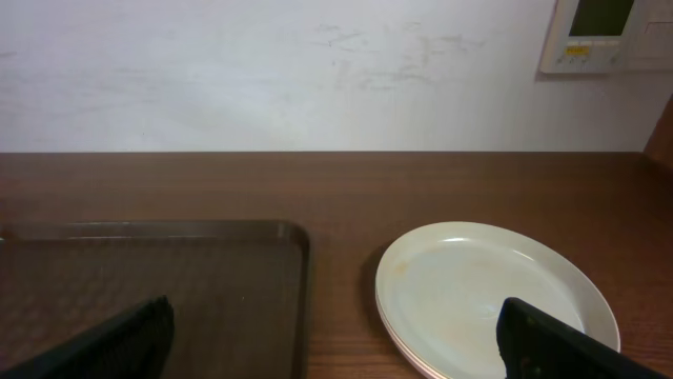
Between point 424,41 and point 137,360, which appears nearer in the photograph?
point 137,360

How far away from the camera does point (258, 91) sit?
22.79 inches

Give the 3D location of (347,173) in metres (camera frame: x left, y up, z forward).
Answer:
(-0.023, 0.024, 0.555)

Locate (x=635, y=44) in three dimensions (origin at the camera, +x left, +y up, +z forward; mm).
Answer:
(-485, 230, 543)

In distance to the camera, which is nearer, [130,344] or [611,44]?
[130,344]

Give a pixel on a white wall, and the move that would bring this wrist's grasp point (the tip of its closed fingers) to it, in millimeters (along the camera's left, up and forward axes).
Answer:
(314, 73), offset (30, 225, 470)

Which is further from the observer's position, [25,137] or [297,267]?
[25,137]

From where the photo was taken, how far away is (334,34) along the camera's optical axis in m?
0.536

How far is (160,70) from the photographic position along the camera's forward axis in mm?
561

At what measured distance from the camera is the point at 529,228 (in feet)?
1.374

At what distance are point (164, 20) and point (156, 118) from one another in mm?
165

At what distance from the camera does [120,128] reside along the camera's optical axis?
2.004 feet

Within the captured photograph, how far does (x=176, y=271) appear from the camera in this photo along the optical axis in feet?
1.152

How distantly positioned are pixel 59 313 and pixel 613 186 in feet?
2.348

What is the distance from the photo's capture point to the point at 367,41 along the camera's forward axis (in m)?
0.542

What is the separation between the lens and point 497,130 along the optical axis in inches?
24.17

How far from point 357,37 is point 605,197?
0.438 m

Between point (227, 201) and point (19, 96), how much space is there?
1.450 feet
